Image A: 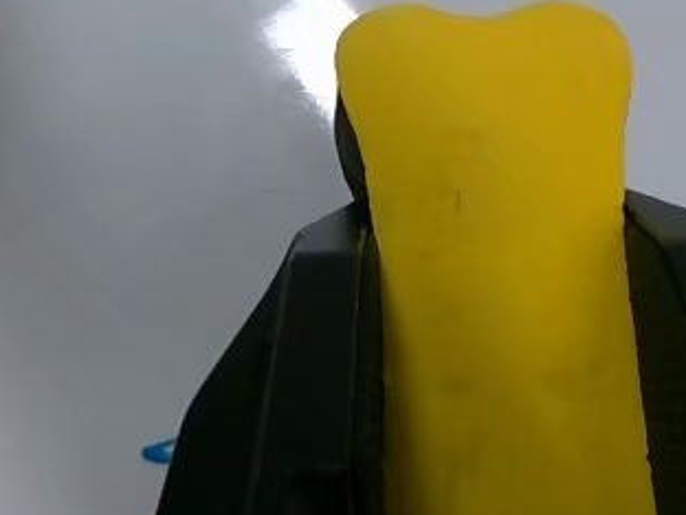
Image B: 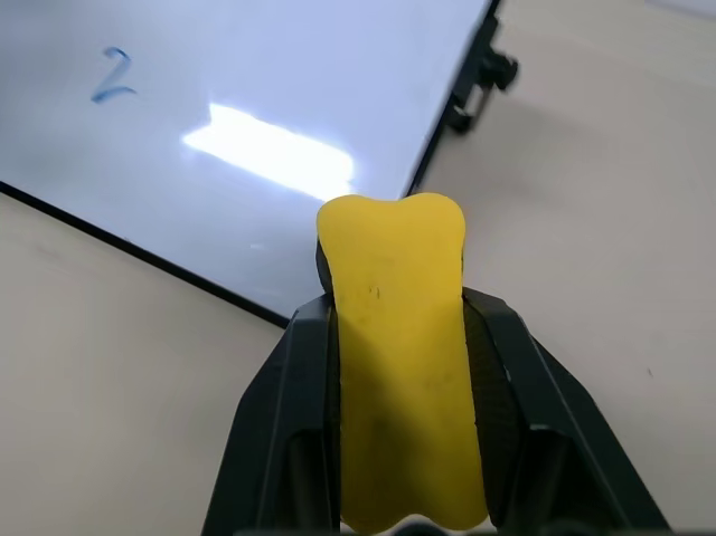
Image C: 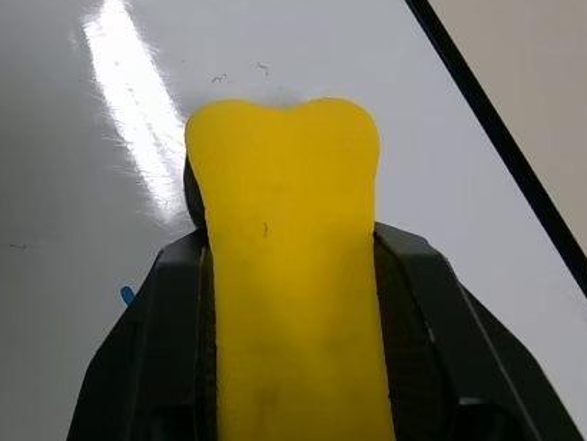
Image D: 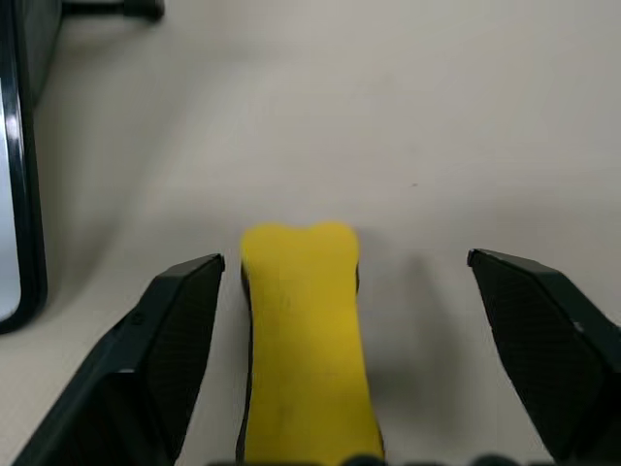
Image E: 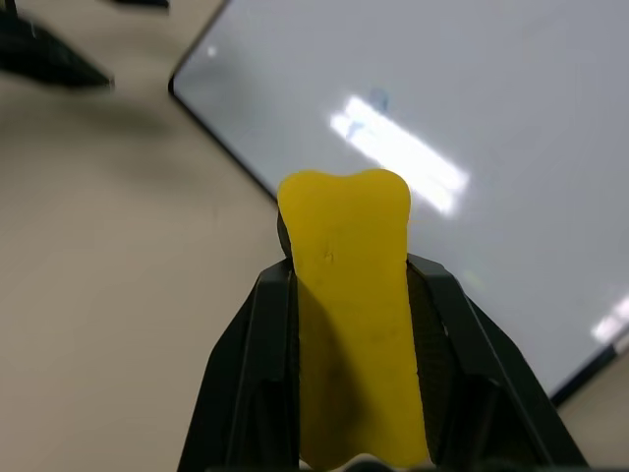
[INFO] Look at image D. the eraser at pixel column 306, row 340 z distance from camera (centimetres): 10
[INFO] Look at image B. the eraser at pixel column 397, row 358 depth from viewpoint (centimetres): 8
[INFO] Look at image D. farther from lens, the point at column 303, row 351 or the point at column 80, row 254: point at column 80, row 254
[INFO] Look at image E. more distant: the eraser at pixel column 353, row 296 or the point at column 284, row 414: eraser at pixel column 353, row 296
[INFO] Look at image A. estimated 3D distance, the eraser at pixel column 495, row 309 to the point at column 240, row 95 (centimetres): 11
